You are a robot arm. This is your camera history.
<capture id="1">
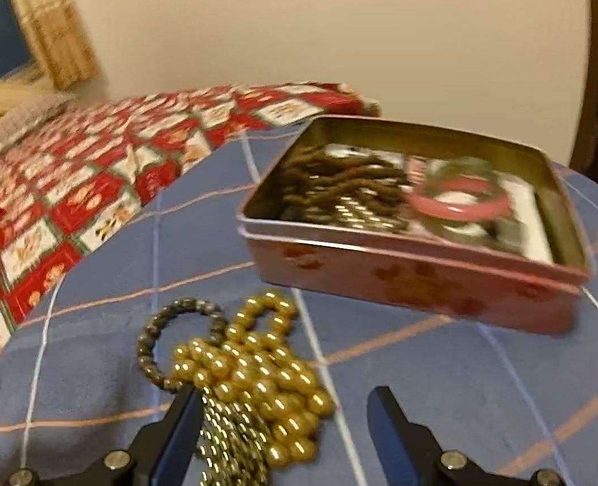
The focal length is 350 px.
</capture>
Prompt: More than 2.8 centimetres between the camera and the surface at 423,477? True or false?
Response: true

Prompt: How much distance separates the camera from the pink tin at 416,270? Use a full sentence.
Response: The depth at the pink tin at 416,270 is 16.6 centimetres.

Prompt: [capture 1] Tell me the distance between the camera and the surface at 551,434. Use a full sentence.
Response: Along the camera's viewing axis, the surface at 551,434 is 11.2 centimetres out.

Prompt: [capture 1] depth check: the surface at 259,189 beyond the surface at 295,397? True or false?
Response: true

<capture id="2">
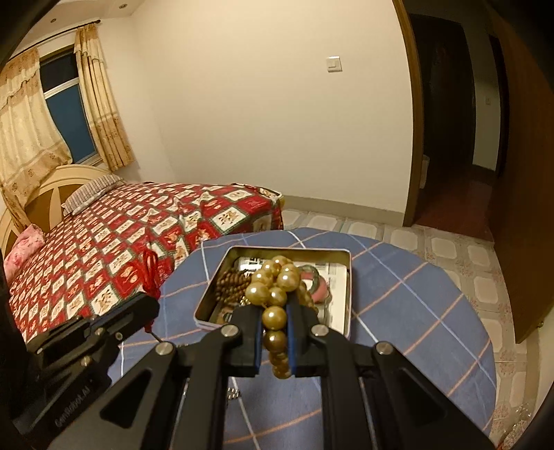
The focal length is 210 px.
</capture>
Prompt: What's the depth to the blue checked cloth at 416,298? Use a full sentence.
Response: From the lens, the blue checked cloth at 416,298 is about 24.7 centimetres away.

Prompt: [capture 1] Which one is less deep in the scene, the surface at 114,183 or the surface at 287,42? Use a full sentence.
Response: Between the surface at 114,183 and the surface at 287,42, the lens is nearest to the surface at 114,183.

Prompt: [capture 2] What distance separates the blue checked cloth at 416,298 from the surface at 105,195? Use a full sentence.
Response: The straight-line distance between the blue checked cloth at 416,298 and the surface at 105,195 is 193.3 centimetres.

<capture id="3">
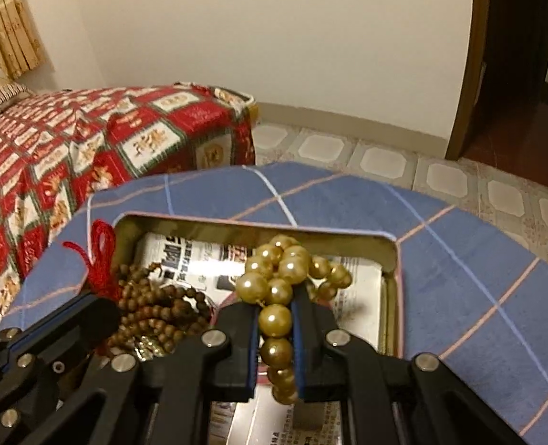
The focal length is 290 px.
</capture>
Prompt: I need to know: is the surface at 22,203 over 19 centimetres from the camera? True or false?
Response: true

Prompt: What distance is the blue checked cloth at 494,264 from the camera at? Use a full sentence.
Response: The estimated depth of the blue checked cloth at 494,264 from the camera is 17.7 centimetres.

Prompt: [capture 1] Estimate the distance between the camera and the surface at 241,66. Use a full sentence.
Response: The camera sees the surface at 241,66 at a depth of 167.6 centimetres.

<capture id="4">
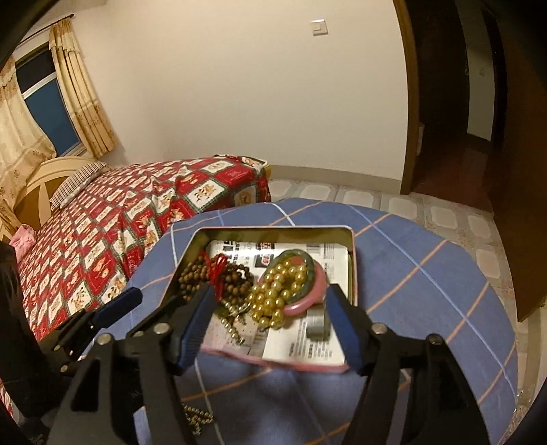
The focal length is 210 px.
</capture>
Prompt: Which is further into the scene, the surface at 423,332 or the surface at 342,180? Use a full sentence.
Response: In this photo, of the surface at 423,332 and the surface at 342,180, the more distant one is the surface at 342,180.

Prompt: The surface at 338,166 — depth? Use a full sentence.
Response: The surface at 338,166 lies at roughly 129.9 centimetres from the camera.

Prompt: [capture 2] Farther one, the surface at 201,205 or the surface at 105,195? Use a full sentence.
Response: Of the surface at 201,205 and the surface at 105,195, the more distant from the viewpoint is the surface at 105,195.

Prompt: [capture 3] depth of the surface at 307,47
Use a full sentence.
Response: Judging by eye, the surface at 307,47 is 109.3 centimetres from the camera.

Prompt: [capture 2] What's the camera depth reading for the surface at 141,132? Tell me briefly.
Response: The depth of the surface at 141,132 is 184.3 centimetres.

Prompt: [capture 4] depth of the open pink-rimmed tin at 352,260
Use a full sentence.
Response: Judging by eye, the open pink-rimmed tin at 352,260 is 20.4 centimetres from the camera.

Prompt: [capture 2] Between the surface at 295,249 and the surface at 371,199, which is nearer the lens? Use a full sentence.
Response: Between the surface at 371,199 and the surface at 295,249, the one closer to the camera is the surface at 295,249.

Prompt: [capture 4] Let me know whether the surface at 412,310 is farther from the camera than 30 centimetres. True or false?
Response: false

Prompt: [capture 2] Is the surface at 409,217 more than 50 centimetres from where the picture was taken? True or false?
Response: true

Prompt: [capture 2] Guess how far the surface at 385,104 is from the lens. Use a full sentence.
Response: Relative to the camera, the surface at 385,104 sits at a depth of 89.2 centimetres.

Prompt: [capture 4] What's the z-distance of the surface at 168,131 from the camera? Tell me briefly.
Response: The depth at the surface at 168,131 is 173.9 centimetres.

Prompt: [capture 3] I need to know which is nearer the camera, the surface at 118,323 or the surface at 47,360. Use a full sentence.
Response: Of the two, the surface at 118,323 and the surface at 47,360, the one nearest the camera is the surface at 47,360.

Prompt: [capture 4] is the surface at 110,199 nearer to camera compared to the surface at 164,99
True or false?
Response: true

